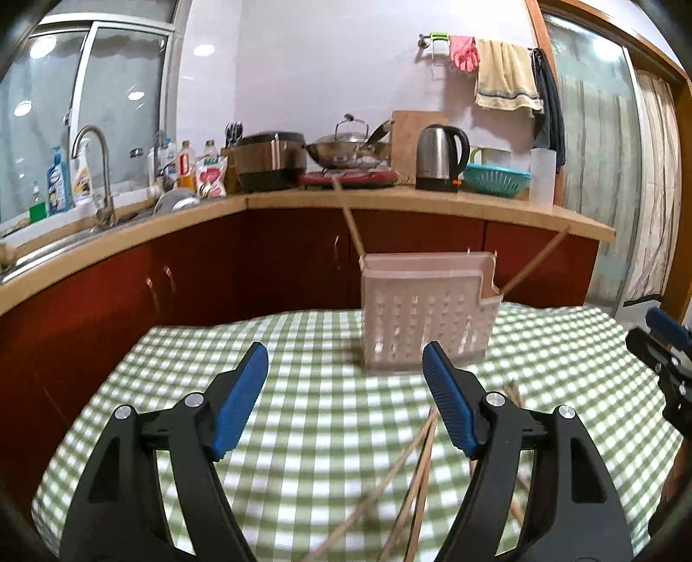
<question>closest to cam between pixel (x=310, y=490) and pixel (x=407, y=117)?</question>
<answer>pixel (x=310, y=490)</answer>
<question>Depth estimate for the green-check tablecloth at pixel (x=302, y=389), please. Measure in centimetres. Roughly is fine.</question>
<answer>31 cm</answer>
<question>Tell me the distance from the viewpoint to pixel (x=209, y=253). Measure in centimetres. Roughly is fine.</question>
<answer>70 cm</answer>
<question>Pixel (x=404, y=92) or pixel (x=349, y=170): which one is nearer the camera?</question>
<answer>pixel (x=349, y=170)</answer>
